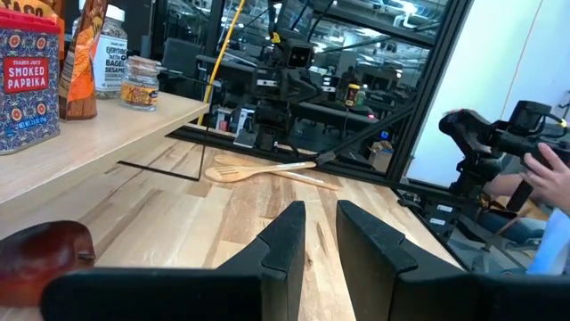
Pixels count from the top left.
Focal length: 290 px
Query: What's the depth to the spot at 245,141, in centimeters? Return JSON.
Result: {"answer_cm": 78.7}
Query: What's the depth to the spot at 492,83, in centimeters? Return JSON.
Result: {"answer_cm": 286.7}
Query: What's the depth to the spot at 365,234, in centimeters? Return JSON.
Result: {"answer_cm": 7.5}
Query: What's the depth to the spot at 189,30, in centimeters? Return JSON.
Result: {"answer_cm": 302.6}
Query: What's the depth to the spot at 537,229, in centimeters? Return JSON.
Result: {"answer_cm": 165.1}
